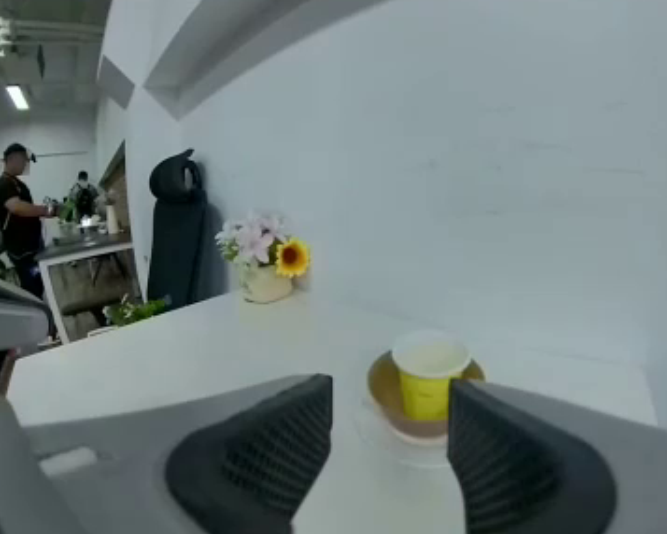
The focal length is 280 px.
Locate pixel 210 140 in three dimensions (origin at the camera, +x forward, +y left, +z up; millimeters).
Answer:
(900, 435, 418)

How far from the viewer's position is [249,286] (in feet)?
2.007

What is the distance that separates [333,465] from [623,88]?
1.643 feet

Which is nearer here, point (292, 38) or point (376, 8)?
point (376, 8)

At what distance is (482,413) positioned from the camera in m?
0.080

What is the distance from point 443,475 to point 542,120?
399 mm

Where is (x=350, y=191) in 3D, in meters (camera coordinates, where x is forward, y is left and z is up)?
(0.508, -0.029, 0.139)

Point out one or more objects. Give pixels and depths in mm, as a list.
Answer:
- cup (426, 378): 221 mm

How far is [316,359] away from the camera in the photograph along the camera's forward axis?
400mm

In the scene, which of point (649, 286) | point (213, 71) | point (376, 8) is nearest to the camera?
point (649, 286)

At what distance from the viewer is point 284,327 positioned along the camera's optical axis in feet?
1.645

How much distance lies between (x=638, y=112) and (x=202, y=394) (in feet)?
2.034

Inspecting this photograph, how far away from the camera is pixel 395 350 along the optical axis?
0.858 ft

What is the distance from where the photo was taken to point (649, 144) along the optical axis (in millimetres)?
173

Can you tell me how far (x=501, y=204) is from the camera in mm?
323

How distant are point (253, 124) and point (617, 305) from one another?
84.1 centimetres

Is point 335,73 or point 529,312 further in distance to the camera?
point 335,73

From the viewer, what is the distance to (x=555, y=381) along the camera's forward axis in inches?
10.37
